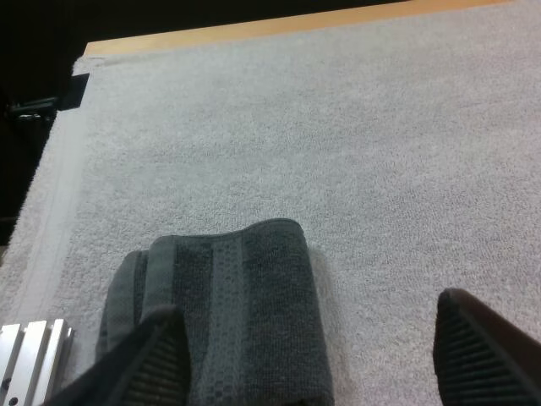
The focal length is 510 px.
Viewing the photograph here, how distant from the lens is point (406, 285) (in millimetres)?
264

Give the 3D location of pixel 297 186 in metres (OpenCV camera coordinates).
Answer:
(0.011, -0.016, 0.325)

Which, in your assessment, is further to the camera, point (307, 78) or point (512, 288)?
point (307, 78)

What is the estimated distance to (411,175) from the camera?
0.317 m

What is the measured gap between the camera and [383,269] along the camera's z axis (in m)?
0.273

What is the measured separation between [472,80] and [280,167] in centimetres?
15.6

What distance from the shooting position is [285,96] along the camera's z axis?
0.388 meters

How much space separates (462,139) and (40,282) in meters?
0.274

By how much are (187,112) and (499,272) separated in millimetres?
247

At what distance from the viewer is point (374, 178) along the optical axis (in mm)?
320

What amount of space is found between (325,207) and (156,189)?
0.378ft

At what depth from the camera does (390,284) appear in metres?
0.266

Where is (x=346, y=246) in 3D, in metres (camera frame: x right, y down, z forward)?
(0.037, 0.019, 0.289)

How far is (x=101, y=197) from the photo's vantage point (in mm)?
345

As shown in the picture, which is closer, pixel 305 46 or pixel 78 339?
pixel 78 339

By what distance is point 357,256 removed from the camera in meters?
0.284

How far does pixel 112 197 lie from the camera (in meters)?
0.343

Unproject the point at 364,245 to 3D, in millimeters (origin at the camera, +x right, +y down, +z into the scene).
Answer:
(47, 19, 288)

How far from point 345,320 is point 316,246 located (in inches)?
1.94

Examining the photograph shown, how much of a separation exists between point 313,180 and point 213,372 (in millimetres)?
144

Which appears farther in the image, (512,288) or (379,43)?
(379,43)
